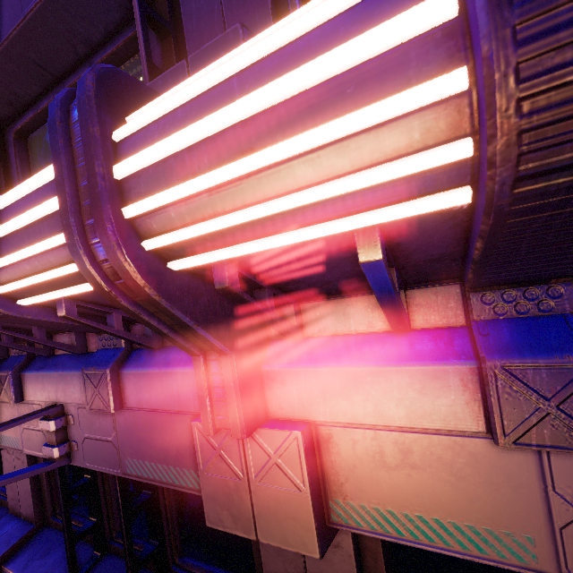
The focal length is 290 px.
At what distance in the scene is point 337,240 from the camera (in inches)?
43.8

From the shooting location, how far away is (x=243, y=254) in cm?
120

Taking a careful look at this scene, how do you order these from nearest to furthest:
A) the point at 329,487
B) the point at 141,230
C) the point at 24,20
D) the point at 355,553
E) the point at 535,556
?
the point at 141,230 < the point at 535,556 < the point at 329,487 < the point at 355,553 < the point at 24,20

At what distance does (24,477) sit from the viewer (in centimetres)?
268

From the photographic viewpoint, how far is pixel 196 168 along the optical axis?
100cm

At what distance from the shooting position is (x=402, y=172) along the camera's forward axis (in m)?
0.78

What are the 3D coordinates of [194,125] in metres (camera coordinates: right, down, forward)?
(-0.31, -0.54, 0.96)

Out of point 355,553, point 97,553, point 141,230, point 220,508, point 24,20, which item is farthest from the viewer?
point 97,553

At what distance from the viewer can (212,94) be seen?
0.96 meters

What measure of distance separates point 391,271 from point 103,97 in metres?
1.41

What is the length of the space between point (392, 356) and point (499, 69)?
4.28 feet

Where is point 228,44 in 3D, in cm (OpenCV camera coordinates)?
(-35, -148, 175)

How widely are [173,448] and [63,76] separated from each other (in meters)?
4.57

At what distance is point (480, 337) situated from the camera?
1357 mm

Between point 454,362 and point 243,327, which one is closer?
point 454,362

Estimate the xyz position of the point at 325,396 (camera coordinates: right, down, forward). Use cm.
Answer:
(23, 66, 171)

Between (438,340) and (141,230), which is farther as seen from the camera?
(438,340)

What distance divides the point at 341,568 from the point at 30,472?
2.93m

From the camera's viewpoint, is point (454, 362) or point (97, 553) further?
point (97, 553)

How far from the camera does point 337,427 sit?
67.3 inches

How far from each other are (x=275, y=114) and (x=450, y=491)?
189cm

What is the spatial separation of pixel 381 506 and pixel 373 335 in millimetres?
953

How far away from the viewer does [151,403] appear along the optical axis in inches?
94.4
